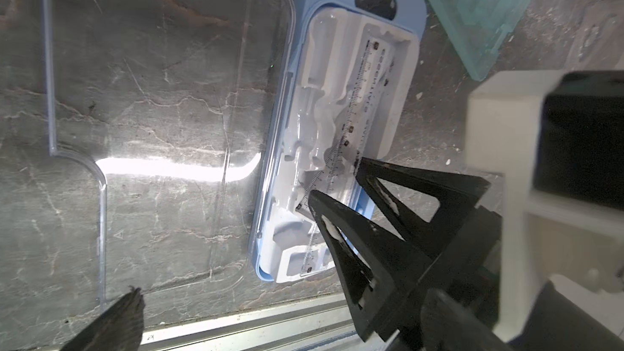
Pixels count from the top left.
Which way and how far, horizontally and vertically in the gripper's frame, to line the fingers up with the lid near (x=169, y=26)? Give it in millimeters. 52 mm left, 76 mm up
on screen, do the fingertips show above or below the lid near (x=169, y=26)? Below
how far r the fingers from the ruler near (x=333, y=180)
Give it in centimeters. About 11.3 cm
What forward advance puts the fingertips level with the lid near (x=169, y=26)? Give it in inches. About 3.1 in
